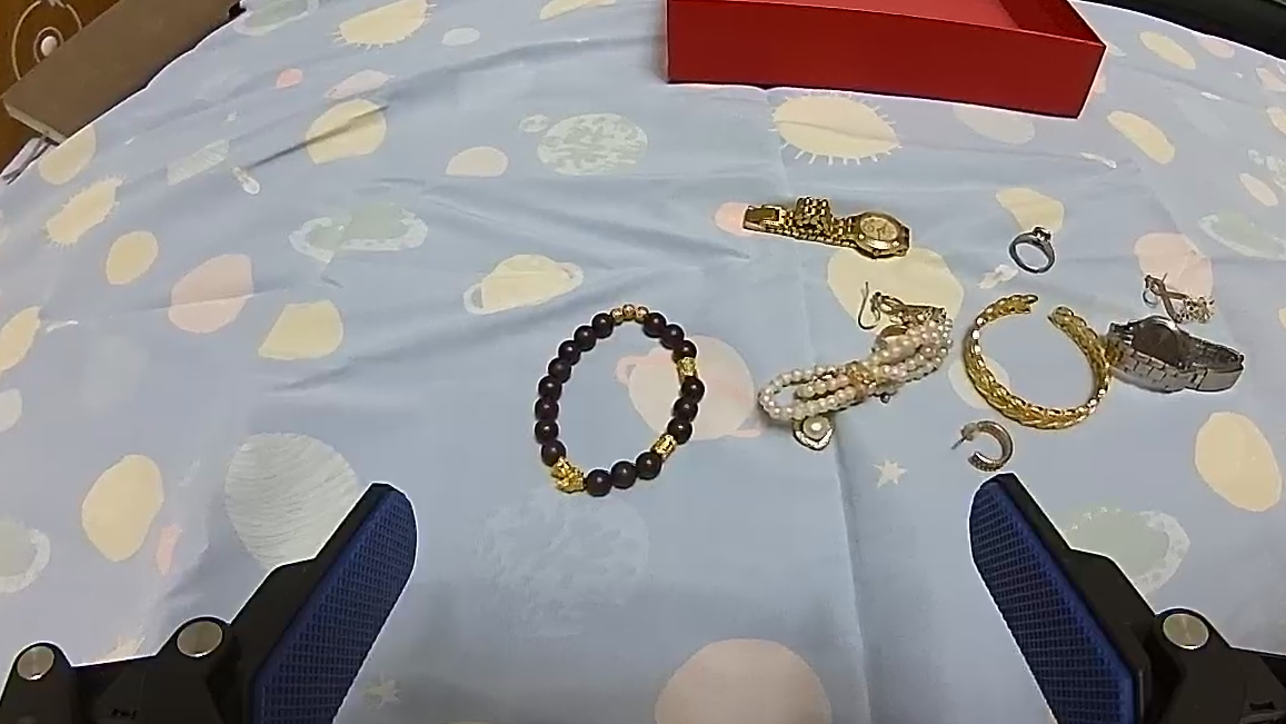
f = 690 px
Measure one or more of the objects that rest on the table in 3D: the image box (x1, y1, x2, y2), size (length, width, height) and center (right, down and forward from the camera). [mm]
- pearl bracelet: [757, 292, 951, 449], [79, 35, 16], [76, -2, 222] mm

